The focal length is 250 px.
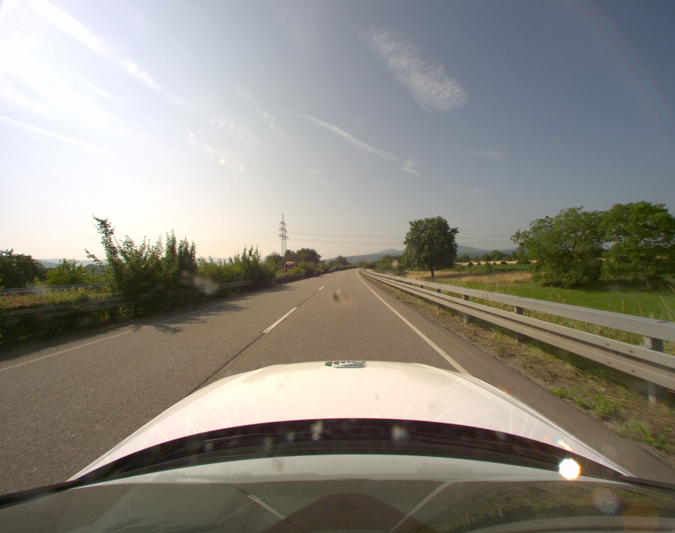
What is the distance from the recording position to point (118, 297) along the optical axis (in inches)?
317

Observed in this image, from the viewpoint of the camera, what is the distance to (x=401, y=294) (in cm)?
1425

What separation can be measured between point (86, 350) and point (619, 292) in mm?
49569

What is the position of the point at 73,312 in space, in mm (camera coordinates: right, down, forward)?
(-7084, 1240, 6649)

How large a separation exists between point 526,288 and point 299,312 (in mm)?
44564

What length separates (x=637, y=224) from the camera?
29.2m

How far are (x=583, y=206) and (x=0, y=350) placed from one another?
5464 cm

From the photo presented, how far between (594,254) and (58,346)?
5164 cm

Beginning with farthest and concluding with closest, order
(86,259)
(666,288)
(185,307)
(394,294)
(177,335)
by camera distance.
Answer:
(666,288)
(394,294)
(185,307)
(86,259)
(177,335)

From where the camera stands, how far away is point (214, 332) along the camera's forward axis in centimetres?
631

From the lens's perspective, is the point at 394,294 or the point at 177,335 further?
the point at 394,294

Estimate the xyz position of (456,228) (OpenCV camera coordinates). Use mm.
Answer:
(30377, -9577, 67406)

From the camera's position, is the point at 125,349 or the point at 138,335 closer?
the point at 125,349

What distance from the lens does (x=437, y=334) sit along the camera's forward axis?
18.5ft

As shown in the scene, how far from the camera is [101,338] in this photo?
6.12 metres

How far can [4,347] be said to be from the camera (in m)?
5.41

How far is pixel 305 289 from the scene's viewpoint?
61.6 ft

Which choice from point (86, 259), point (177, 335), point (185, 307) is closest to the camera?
point (177, 335)

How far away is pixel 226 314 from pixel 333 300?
4923 mm

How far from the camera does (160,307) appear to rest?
374 inches

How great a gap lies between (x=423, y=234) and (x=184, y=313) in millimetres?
68711

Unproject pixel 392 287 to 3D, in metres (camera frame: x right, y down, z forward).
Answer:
(3.40, 1.52, 16.99)

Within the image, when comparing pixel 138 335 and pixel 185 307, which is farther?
pixel 185 307
